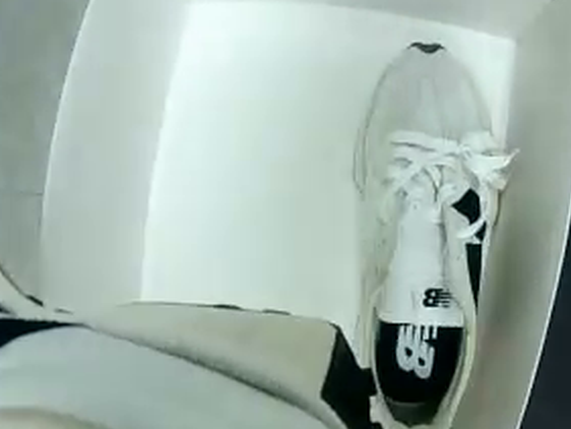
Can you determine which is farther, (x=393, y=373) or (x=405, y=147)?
(x=393, y=373)

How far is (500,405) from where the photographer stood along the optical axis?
8.58 inches

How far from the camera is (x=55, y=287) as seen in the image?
268 mm

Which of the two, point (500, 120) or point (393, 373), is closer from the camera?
point (393, 373)

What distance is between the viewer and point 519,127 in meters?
0.292

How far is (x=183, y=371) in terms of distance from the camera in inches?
3.46

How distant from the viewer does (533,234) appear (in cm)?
23.0

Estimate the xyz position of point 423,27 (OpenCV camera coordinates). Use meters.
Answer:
(0.110, -0.170, 0.338)

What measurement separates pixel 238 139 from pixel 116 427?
0.312 m

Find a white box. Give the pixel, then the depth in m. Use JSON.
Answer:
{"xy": [240, 141], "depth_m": 0.365}

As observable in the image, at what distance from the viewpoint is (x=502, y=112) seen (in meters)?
0.323

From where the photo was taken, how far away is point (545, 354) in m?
0.312

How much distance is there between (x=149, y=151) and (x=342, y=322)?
0.740 feet

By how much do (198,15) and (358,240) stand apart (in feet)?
0.866

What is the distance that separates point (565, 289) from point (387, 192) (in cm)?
20.4

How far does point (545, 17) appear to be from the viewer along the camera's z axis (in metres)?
0.254

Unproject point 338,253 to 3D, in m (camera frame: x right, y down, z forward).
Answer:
(0.043, 0.031, 0.345)

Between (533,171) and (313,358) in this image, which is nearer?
(313,358)
